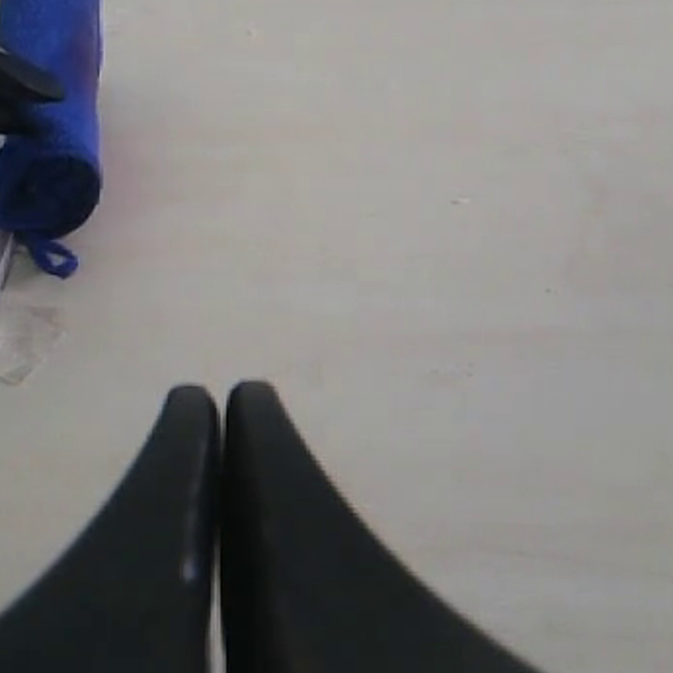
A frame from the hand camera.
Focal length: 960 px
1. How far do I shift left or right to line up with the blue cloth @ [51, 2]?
Left 7.7 centimetres.
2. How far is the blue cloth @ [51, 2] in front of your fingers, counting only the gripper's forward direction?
34.3 centimetres.
